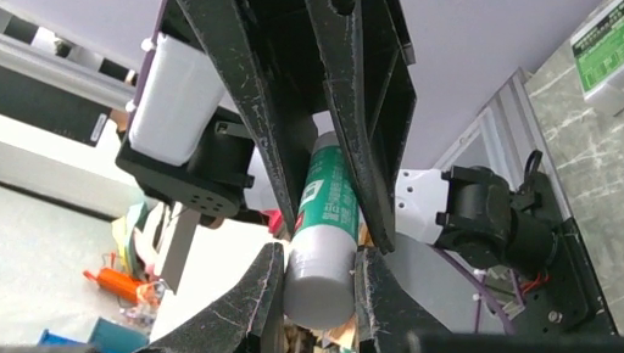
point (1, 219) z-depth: 322.9cm.
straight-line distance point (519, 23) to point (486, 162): 19.3cm.
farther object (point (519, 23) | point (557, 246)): Point (519, 23).
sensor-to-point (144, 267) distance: 315.0cm.
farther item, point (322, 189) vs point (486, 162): Point (486, 162).
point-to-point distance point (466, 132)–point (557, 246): 31.8cm.
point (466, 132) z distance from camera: 82.4cm.
